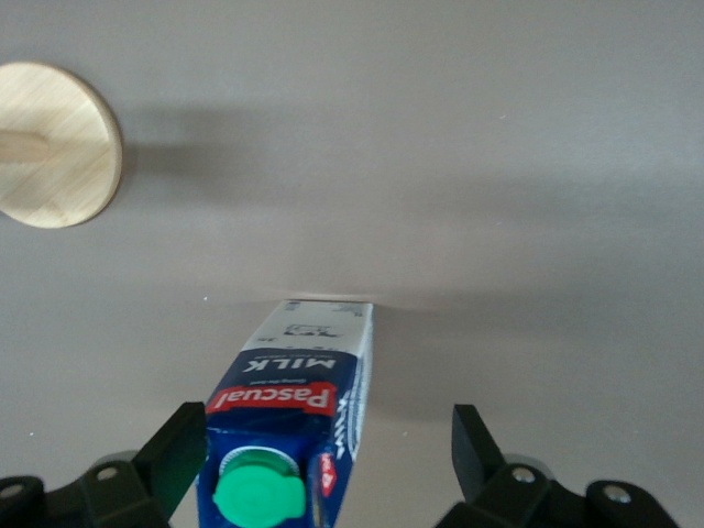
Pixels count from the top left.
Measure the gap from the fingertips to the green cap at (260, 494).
3.6 cm
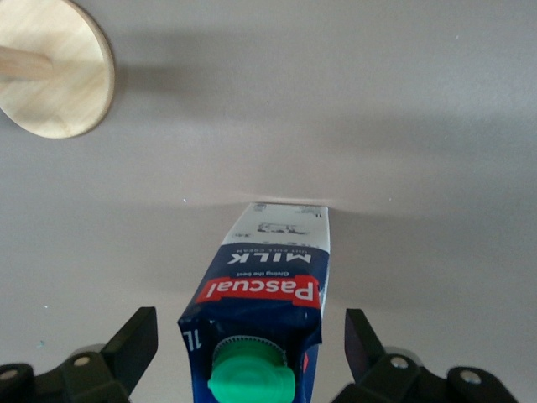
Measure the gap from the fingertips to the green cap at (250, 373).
3.9 cm
